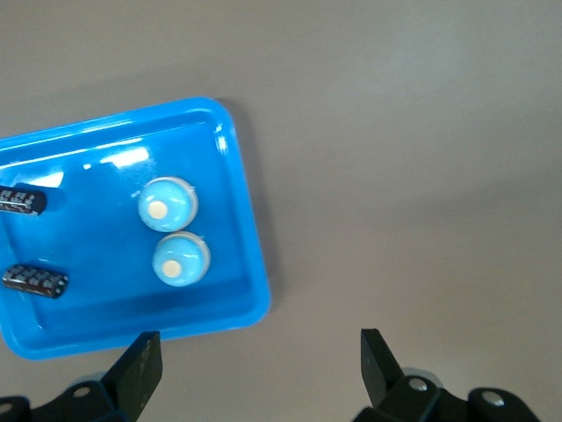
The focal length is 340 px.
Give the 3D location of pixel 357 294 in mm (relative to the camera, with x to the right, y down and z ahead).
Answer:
(93, 102, 421)

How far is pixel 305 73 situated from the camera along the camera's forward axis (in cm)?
37.3

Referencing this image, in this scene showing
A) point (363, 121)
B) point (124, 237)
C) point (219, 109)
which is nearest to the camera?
point (219, 109)

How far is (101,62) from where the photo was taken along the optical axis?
1.236 feet

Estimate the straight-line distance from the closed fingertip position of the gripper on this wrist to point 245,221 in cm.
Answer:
21.8

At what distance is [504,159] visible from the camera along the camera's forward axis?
15.11 inches

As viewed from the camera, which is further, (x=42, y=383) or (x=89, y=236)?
(x=42, y=383)

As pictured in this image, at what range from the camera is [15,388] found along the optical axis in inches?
18.11

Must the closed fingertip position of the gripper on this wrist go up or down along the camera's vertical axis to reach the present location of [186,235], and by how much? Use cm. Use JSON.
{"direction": "up", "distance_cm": 3.3}

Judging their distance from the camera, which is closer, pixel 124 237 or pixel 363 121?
pixel 363 121

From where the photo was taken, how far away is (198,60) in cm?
37.3

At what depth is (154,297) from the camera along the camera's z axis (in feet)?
1.404

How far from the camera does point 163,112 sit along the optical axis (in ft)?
1.155

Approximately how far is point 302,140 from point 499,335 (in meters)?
0.349

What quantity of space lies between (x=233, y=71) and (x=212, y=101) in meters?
0.052

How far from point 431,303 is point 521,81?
27.3cm

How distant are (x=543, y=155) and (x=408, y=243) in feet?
0.589

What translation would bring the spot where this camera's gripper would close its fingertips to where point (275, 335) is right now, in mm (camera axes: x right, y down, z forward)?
(1, 98, 271)

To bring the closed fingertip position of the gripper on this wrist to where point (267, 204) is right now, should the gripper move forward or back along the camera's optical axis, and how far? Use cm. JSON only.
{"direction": "forward", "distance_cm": 23.8}

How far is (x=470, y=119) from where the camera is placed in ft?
1.236

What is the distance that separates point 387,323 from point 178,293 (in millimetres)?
266

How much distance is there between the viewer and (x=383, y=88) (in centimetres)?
37.4

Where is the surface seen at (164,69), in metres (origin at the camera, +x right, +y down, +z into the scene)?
(-0.132, -0.160, 0.376)

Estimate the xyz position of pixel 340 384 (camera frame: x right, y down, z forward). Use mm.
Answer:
(75, 227, 446)

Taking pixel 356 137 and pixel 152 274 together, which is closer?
pixel 356 137

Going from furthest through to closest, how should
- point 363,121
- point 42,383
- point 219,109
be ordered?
1. point 42,383
2. point 363,121
3. point 219,109

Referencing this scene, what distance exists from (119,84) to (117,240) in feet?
0.599
